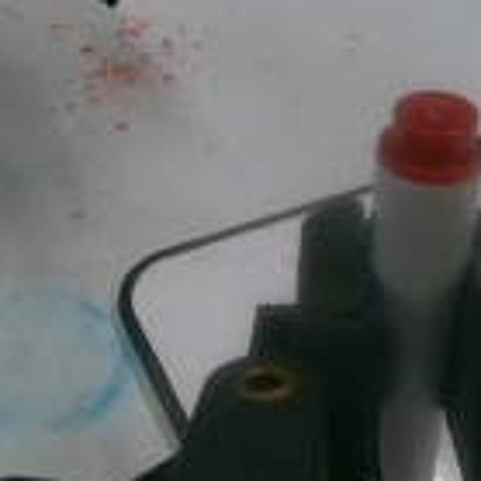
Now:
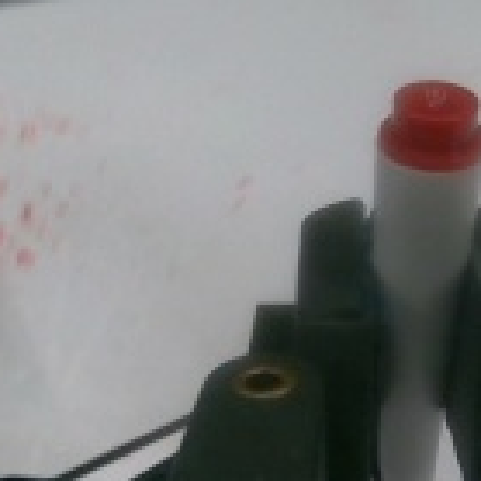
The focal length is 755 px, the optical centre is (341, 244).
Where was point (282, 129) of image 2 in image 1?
out of view
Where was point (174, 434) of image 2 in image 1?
[303, 217]
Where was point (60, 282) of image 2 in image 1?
[201, 99]
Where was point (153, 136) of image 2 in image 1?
out of view
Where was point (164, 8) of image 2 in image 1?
out of view
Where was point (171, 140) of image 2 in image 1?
out of view
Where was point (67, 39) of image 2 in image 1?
out of view
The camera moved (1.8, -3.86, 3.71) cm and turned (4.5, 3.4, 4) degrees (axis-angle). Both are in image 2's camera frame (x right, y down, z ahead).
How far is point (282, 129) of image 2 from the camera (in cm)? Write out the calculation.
Same point in image 1: out of view, so can't triangulate
Estimated depth ≈ 31.5 cm
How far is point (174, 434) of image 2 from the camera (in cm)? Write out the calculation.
Same point in image 1: (303, 217)
Lens distortion: small
Corrected for the turn = (303, 217) rotated by (-4.5, -3.4, -4) degrees = (258, 281)
Parallax in y = 281 - 434 = -153 px
Pixels from centre = 281 - 244 = 37 px
Depth = (focal length · move down - pixels from centre · move ahead) / parallax = (755 · (-3.86) - 37 · 3.71) / (-153) = (-2914.3 - 137.27) / (-153) = -3051.57 / (-153) = 19.9 cm
